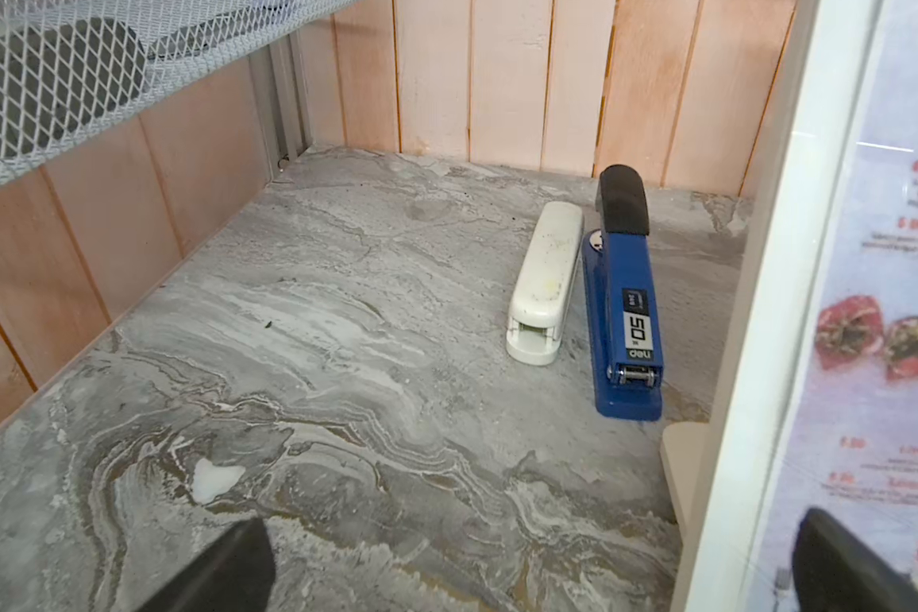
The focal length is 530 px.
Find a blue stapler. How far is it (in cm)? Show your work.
Pixel: (615, 249)
Opposite edges: (608, 167), (633, 420)
Size in the image = √((633 − 608)² + (420 − 167)²) = 254 px
Actual size ≈ 14.5 cm
Distance = focal length × actual size ÷ size in the image = 530 × 14.5 ÷ 254 = 30.3 cm
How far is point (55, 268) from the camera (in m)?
0.32
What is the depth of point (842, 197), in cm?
11.5
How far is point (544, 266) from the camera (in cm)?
29.1
